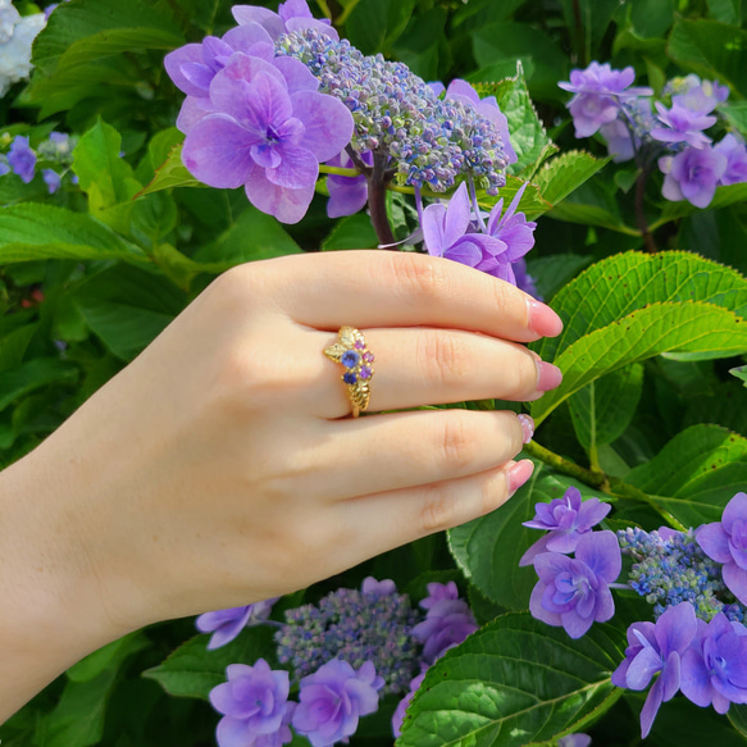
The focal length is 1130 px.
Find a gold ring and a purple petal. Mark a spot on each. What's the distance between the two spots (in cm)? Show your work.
Gold ring: pixel (354, 365), depth: about 25.7 cm
Purple petal: pixel (219, 151), depth: about 25.2 cm
Gap across the image: about 5.6 cm
Depth gap = 25.7 - 25.2 = 0.5 cm
Straight-line distance = sqrt(gap across the image^2 + depth gap^2) = sqrt(5.6^2 + 0.5^2) = 5.6 cm
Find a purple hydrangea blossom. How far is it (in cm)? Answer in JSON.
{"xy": [265, 137], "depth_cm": 25.1}
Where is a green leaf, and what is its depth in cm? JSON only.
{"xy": [508, 541], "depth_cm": 33.2}
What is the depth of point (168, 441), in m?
0.272
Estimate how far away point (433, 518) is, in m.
0.281
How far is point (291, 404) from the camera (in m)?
0.261
